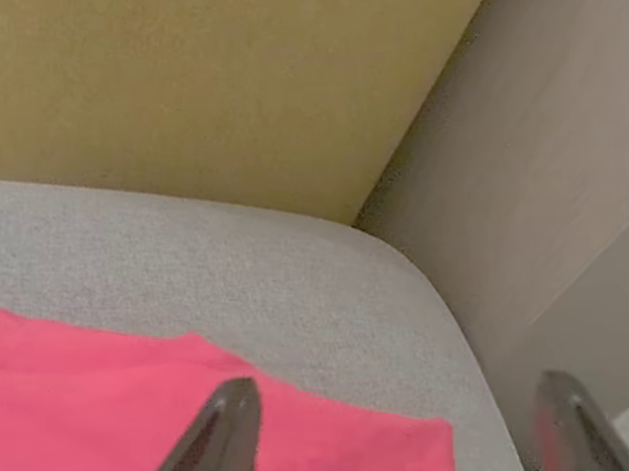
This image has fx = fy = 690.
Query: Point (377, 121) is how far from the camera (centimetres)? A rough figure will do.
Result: The camera is 48 cm from point (377, 121).
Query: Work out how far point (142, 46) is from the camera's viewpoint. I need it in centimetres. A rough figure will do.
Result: Depth: 41 cm.
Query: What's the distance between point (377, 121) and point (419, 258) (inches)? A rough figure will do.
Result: Roughly 4 in.
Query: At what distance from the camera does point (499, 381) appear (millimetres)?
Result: Roughly 447 mm from the viewpoint.
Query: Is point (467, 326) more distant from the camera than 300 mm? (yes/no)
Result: yes
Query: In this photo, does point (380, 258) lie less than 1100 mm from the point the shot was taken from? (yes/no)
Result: yes
